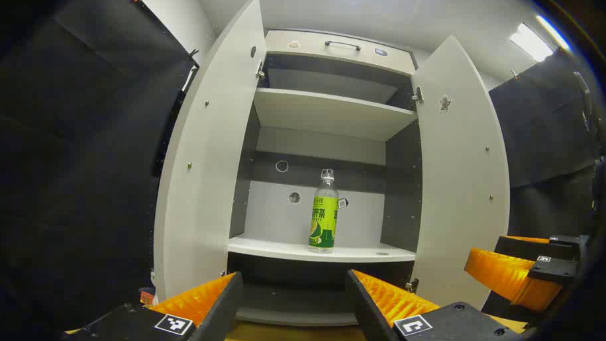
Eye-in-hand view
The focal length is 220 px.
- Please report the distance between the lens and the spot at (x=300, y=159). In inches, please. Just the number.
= 28.4
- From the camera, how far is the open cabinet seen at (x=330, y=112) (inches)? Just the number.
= 23.9
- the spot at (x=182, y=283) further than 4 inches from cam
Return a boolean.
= True
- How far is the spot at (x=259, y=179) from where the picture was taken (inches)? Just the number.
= 27.7
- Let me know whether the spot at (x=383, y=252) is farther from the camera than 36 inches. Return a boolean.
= False
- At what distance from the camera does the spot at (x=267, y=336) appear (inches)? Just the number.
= 16.0
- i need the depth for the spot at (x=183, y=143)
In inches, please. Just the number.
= 7.9
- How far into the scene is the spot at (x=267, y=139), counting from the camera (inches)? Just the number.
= 28.5
